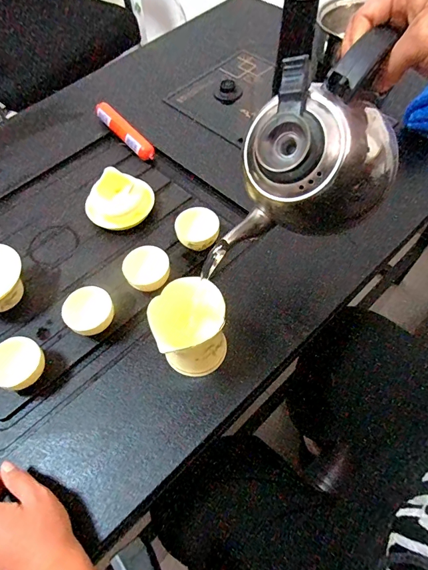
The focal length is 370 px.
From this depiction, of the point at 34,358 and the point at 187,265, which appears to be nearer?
the point at 34,358

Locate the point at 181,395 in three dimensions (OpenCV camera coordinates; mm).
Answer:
(-38, 129, 429)

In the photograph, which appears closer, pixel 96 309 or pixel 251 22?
pixel 96 309

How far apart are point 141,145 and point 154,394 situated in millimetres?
423

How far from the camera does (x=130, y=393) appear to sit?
0.432 metres

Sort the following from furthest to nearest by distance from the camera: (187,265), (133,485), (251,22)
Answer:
(251,22)
(187,265)
(133,485)

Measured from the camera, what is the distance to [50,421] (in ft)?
1.365

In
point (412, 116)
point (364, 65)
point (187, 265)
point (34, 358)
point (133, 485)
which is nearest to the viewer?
point (364, 65)

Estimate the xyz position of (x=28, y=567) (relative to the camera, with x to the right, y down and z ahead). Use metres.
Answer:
(-0.153, 0.233, 0.293)

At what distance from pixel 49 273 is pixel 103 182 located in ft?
0.499

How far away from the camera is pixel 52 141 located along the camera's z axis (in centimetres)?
69.8

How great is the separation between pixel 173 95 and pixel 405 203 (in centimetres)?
46.9

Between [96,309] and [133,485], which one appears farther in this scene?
[96,309]

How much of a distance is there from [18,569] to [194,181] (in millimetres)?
538

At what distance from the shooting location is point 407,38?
27.5cm

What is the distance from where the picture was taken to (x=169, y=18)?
1.290 meters

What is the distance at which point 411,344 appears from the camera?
58.0cm

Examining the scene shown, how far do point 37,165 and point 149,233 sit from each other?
266 mm

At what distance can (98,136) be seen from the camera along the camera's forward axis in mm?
695

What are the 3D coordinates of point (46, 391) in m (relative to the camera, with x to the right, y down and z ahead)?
(-0.201, 0.128, 0.438)

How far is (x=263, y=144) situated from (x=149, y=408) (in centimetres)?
30.2

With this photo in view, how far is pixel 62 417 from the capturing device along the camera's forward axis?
0.418 metres

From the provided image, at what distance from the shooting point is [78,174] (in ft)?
2.091
